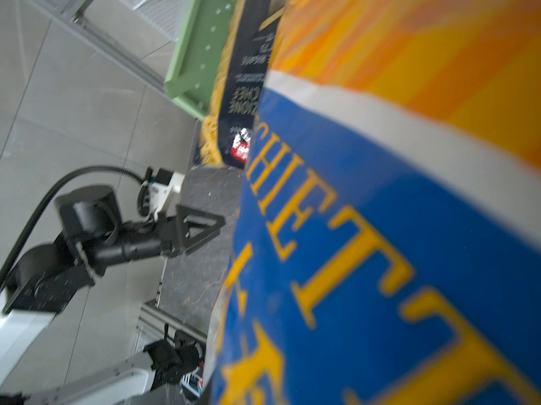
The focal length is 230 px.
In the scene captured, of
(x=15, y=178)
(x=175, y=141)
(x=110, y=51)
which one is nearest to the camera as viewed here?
(x=15, y=178)

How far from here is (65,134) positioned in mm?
628

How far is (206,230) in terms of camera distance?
36.3 centimetres

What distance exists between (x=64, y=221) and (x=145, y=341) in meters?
0.632

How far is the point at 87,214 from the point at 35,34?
1.965 ft

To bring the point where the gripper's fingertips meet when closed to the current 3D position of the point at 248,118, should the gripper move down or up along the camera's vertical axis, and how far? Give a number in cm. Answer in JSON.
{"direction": "up", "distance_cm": 13.8}

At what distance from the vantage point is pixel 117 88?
0.730 metres

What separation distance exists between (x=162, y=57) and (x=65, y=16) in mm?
234

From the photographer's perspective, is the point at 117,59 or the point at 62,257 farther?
the point at 117,59

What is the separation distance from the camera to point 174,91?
308 millimetres

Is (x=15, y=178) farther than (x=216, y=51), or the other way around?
(x=15, y=178)

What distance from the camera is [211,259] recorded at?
677mm

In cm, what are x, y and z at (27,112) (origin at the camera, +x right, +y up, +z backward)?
(-60.1, 21.0, -56.7)

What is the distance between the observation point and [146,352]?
1.676 feet

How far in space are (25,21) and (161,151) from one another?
423 millimetres

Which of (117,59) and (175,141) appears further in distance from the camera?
(175,141)

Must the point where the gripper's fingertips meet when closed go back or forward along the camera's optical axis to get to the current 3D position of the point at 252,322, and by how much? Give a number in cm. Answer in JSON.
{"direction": "back", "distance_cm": 3.4}

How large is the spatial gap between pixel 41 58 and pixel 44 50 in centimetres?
2.3

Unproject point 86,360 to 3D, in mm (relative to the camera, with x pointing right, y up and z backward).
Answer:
(-553, -446, -686)

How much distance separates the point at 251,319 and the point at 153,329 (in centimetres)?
85.7

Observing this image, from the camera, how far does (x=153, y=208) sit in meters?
0.385

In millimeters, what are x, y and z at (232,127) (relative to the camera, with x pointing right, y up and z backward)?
(-45, 83, -268)

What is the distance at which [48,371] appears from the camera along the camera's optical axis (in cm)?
61.9

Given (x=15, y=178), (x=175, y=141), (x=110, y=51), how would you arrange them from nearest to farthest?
1. (x=15, y=178)
2. (x=110, y=51)
3. (x=175, y=141)

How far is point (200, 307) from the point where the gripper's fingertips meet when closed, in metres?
0.646

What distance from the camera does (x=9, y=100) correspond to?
1.782 feet

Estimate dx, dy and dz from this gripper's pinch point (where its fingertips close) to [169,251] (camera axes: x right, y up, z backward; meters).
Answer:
(-0.154, -0.019, -0.254)
